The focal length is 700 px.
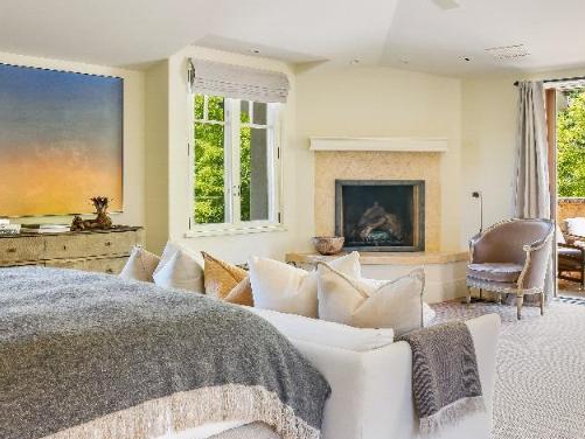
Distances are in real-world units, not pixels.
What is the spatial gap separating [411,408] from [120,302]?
1.14m

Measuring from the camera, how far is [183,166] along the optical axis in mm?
6476

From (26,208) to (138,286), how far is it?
3.41 metres

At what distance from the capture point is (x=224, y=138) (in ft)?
23.0

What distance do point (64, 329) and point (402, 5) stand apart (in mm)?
4412

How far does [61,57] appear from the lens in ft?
20.0

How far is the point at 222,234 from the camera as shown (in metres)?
6.88

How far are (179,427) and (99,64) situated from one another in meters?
4.82

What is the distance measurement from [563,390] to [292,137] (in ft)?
13.8

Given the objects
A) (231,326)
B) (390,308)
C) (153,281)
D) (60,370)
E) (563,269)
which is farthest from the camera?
(563,269)

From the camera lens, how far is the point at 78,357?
2048 millimetres

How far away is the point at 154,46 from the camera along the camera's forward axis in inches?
237

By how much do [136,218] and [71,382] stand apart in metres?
4.74

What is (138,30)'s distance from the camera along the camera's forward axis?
225 inches

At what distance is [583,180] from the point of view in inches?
505

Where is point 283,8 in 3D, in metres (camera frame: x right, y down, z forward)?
(-0.06, -1.73, 5.68)

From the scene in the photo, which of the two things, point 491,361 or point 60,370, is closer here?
point 60,370

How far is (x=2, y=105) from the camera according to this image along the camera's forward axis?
5781 millimetres

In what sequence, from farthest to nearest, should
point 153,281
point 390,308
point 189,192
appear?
point 189,192 → point 153,281 → point 390,308

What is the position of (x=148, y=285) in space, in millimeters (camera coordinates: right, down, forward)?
(-550, 254, 2859)

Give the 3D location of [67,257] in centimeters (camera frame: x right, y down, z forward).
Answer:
(-169, 28, 563)

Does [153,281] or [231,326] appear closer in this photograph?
[231,326]

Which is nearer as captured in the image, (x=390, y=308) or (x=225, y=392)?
(x=225, y=392)
